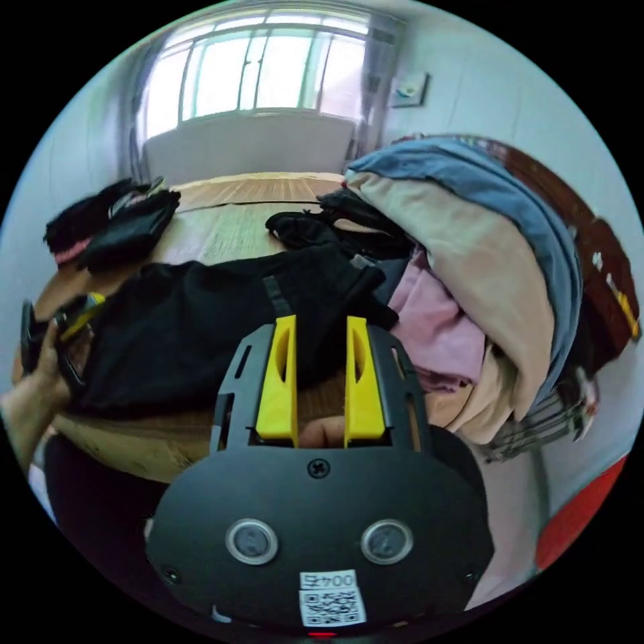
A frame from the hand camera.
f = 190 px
Depth check: which is nearer the camera, the worktop at <221, 235> or the surface at <327, 405>?
surface at <327, 405>

How far do you reckon the worktop at <221, 235> is from the surface at <201, 245>? Use cm. Digits only.
7

Check whether the distance from the camera to the surface at <201, 245> is below 20 centimeters.
no

Please determine how far apart the surface at <478, 411> and the surface at <193, 414> are. Use cm. Digits only.
48

Checking: how far is the surface at <478, 411> from my camera right now? Use cm. Digits only.
28

How far back from the lens is the surface at <335, 262>? Use cm. Digits only.
31

In this image, is the surface at <380, 234> over 100 centimeters away from the camera?
no

